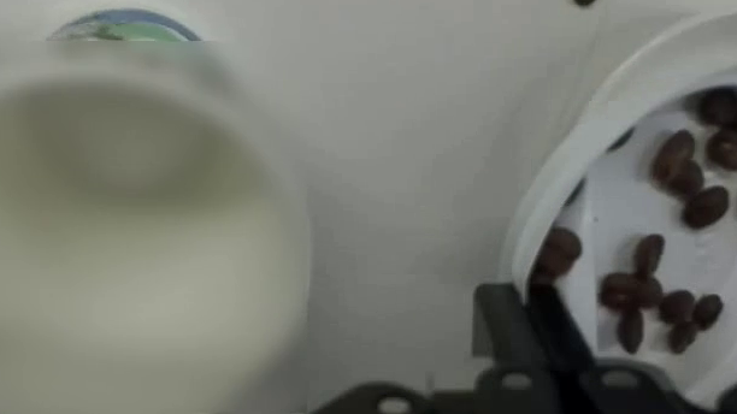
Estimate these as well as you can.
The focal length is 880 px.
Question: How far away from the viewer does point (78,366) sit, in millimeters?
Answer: It's roughly 211 millimeters from the lens.

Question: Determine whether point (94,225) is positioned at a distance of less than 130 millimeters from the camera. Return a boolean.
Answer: false

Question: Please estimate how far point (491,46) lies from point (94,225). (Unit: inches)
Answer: About 5.5 inches, straight-line.

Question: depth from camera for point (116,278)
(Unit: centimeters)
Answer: That's 24.4 centimeters.

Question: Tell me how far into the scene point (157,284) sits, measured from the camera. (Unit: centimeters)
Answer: About 24.2 centimeters.

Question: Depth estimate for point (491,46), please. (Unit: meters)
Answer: I'd say 0.296 meters.

